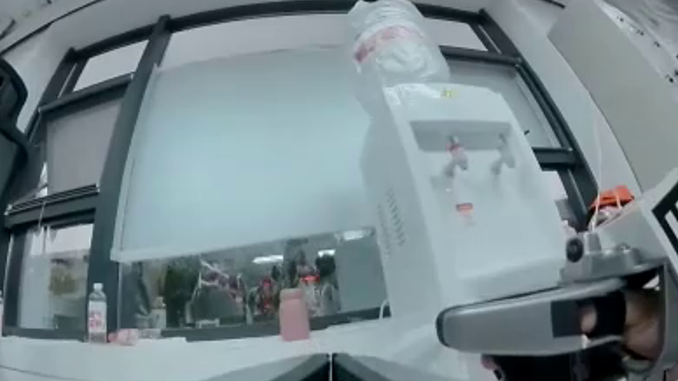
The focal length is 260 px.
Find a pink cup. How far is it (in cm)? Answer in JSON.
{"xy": [296, 315], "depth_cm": 66.7}
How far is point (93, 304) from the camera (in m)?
0.734
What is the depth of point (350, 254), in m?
1.096
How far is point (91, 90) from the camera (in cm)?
127.4
